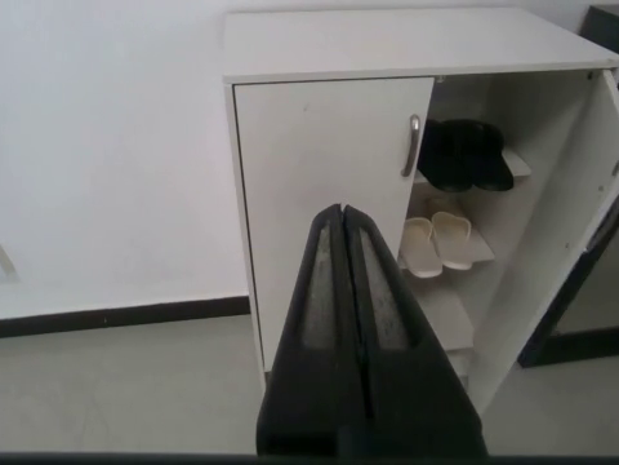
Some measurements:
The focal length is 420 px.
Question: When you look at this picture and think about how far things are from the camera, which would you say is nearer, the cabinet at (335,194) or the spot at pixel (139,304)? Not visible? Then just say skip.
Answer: the cabinet at (335,194)

